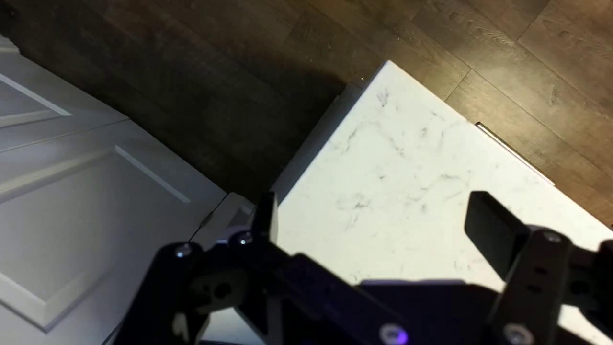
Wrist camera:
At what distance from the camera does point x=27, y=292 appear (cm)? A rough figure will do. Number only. 61
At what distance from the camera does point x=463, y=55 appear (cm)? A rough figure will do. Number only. 118
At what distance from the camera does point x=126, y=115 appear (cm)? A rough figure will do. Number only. 134
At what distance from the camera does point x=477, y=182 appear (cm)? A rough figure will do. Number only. 40
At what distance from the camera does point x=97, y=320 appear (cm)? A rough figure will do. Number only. 65
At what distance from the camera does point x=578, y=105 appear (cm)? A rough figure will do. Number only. 119
